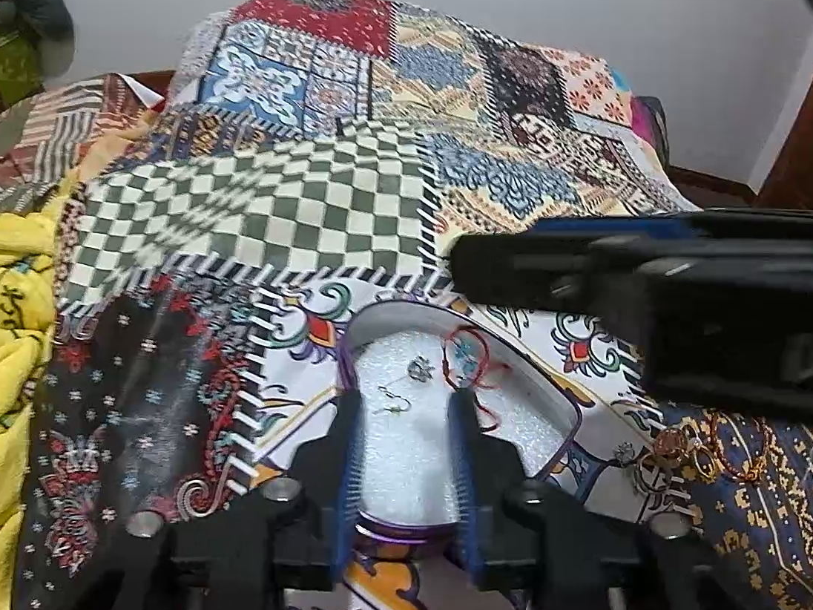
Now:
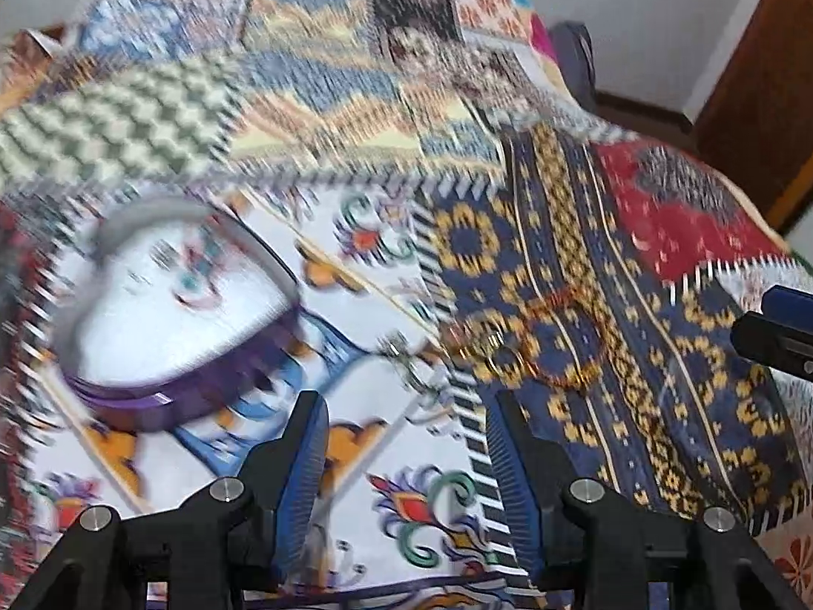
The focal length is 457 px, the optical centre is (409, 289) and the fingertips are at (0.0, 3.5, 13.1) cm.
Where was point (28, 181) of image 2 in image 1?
[197, 257]
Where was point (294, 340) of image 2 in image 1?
[556, 460]
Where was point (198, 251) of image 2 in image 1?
[452, 368]
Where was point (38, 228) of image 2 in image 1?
[225, 318]
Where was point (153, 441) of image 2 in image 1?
[423, 567]
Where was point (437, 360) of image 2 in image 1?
[654, 464]
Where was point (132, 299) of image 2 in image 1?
[399, 422]
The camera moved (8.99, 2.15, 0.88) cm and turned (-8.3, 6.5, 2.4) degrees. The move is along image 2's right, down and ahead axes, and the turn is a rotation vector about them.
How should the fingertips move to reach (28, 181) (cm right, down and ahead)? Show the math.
Match in image 1: (197, 257)
Lens distortion: too large to triangulate
Estimated depth: about 18.8 cm
Right of the camera: about -21.9 cm
Down from the camera: about -6.2 cm
From the fingertips = (right, down, depth) - fingertips = (-21.9, -6.2, 18.8) - (0.0, 3.5, 13.1) = (-21.9, -9.7, 5.7) cm
If I closed now, would that point be between the fingertips? no
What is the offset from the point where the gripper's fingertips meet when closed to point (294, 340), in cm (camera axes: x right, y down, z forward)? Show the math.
Match in image 1: (556, 460)
Lens distortion: noticeable, but triangulation still works here
Corrected for the turn = (556, 460) rotated by (8.3, -6.5, -2.4) degrees = (501, 379)
Disparity in x = 501 - 294 = 207 px
Pixels from centre = 501 - 409 = 92 px
Depth = (focal length * move right - pixels from centre * move ahead) / disparity = (457 * 8.99 - 92 * 0.88) / 207 = (4108.43 - 80.96) / 207 = 4027.47 / 207 = 19.5 cm
Right of the camera = (x - centre x) * depth / focal length = (294 - 409) * 19.5 / 457 = -4.9 cm
Down from the camera = (y - centre y) * depth / focal length = (340 - 289) * 19.5 / 457 = 2.2 cm
From the fingertips = (right, down, depth) - fingertips = (-4.9, 2.2, 19.5) - (0.0, 3.5, 13.1) = (-4.9, -1.3, 6.4) cm
If I closed now, would that point be between the fingertips? no
